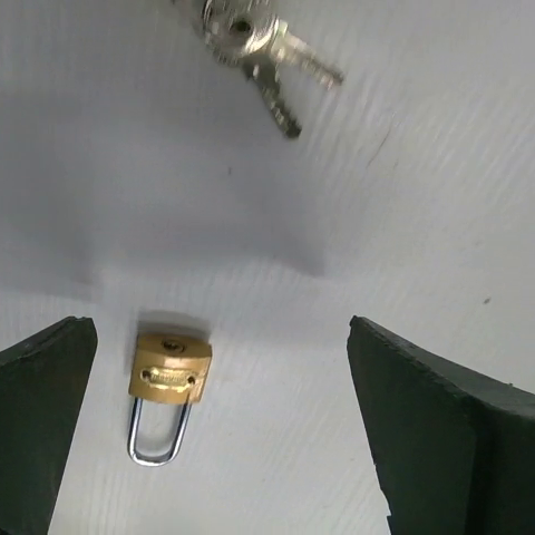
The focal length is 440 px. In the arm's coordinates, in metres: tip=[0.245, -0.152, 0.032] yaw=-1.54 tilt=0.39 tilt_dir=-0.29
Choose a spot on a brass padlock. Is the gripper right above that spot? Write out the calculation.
Brass padlock: at (171, 365)
Where the gripper would land: (212, 292)
Offset right in the picture ≈ -0.018 m
Offset up in the picture ≈ -0.025 m
Picture right, in the arm's axes = (cos(yaw), sin(yaw)) = (cos(-1.54), sin(-1.54)) = (0.031, -1.000)
Picture up, in the arm's axes = (-sin(yaw), cos(yaw)) = (1.000, 0.031)
Move = offset right × picture right + offset up × picture up = -0.018 × (0.031, -1.000) + (-0.025) × (1.000, 0.031) = (-0.026, 0.017) m
Goal = tip + move = (0.245, -0.152) + (-0.026, 0.017) = (0.219, -0.135) m
Distance to move = √((-0.026)² + 0.017²) = 0.031 m
Lined up (within 0.02 m)? 0.031 ≥ 0.02, so no
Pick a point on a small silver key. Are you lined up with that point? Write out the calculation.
Small silver key: at (247, 38)
Where the gripper would land: (212, 292)
Offset right in the picture ≈ 0.011 m
Offset up in the picture ≈ 0.087 m
Picture right, in the arm's axes = (cos(yaw), sin(yaw)) = (cos(-1.54), sin(-1.54)) = (0.031, -1.000)
Picture up, in the arm's axes = (-sin(yaw), cos(yaw)) = (1.000, 0.031)
Move = offset right × picture right + offset up × picture up = 0.011 × (0.031, -1.000) + 0.087 × (1.000, 0.031) = (0.087, -0.008) m
Goal = tip + move = (0.245, -0.152) + (0.087, -0.008) = (0.332, -0.160) m
Distance to move = √(0.087² + (-0.008)²) = 0.087 m
Lined up (within 0.02 m)? 0.087 ≥ 0.02, so no
